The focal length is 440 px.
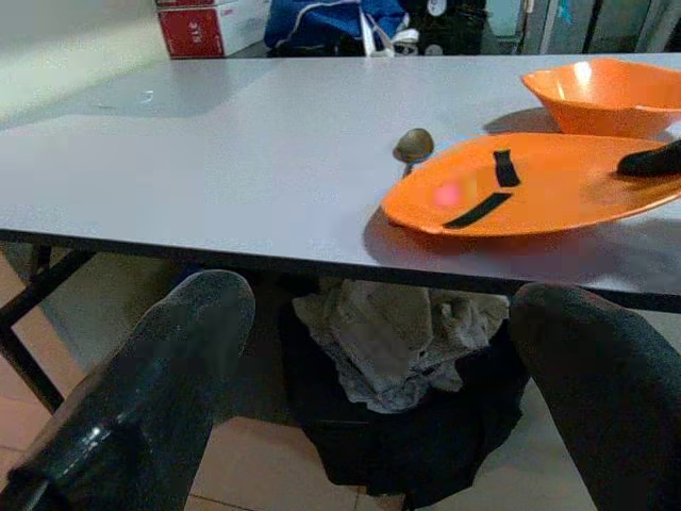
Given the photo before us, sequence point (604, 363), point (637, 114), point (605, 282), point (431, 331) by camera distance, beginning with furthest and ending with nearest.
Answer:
point (431, 331) > point (637, 114) > point (605, 282) > point (604, 363)

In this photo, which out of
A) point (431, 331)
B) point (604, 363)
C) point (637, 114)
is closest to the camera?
point (604, 363)

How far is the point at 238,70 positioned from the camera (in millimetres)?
849

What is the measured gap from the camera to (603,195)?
1.059 feet

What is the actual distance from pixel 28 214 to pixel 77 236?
0.087 m

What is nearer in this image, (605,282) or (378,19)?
(605,282)

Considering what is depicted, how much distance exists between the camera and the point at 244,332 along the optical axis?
0.320 ft

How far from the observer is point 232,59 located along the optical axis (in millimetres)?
923

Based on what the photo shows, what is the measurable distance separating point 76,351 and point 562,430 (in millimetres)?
922

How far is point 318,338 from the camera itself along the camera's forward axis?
831 millimetres

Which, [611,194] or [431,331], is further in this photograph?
[431,331]

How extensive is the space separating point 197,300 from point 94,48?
0.977m

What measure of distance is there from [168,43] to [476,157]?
0.907m

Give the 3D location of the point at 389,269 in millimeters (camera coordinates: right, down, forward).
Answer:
(35, 12, 333)

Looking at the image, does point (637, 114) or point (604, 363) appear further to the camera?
point (637, 114)

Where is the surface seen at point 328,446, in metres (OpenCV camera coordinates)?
(-0.030, 0.360, 0.808)

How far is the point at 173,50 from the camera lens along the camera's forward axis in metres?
1.031

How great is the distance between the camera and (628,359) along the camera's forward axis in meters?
0.067

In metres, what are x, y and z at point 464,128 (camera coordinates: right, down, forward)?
(0.147, -0.155, 0.528)

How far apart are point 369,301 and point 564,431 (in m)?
0.741

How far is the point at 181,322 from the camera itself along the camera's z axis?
7.1 cm

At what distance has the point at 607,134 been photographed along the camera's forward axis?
1.431 ft

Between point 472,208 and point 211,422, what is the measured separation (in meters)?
0.322
